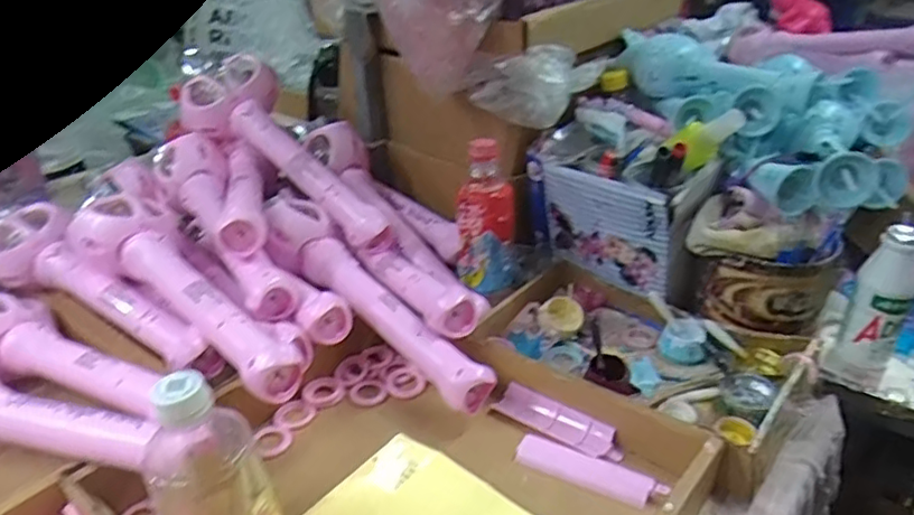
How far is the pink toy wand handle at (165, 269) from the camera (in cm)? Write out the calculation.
Edge pixels: (83, 207), (299, 381)
Actual size ≈ 26.1 cm
Apparent size = sqrt((299 - 83)^2 + (381 - 207)^2) = 277 px
Focal length ≈ 670 px
Distance = focal length * actual size / apparent size = 670 * 26.1 / 277 = 63.1 cm
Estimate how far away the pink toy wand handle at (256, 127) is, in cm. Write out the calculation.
Edge pixels: (228, 57), (376, 250)
Actual size ≈ 29.0 cm
Apparent size = sqrt((376 - 228)^2 + (250 - 57)^2) = 243 px
Distance = focal length * actual size / apparent size = 670 * 29.0 / 243 = 80.0 cm
